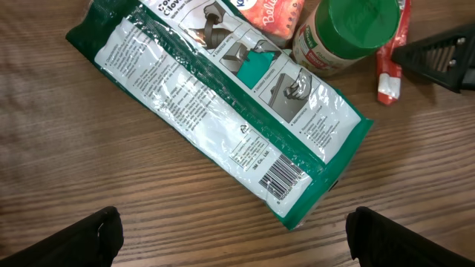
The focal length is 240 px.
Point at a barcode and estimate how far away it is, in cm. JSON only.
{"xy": [284, 173], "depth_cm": 23.2}
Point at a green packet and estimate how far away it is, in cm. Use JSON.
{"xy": [276, 126], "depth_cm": 22.5}
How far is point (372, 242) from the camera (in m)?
0.08
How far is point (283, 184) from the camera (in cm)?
23.3
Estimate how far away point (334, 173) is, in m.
0.24
